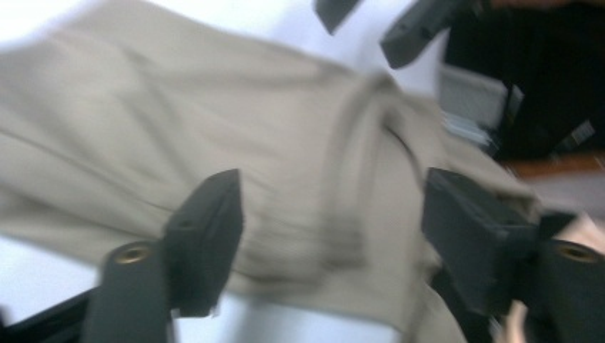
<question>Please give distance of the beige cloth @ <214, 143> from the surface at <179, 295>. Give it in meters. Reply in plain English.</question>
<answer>Straight-line distance, the beige cloth @ <214, 143> to the surface at <179, 295>: 0.128 m.</answer>
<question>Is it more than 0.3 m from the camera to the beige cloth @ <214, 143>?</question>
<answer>No.</answer>
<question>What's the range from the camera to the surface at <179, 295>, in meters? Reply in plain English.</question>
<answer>From where the picture was taken, the surface at <179, 295> is about 0.067 m away.</answer>
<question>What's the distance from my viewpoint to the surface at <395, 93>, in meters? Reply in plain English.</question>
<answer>Measured from the camera, the surface at <395, 93> is 0.230 m away.</answer>
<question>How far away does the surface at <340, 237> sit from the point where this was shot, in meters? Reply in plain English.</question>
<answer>The depth of the surface at <340, 237> is 0.159 m.</answer>
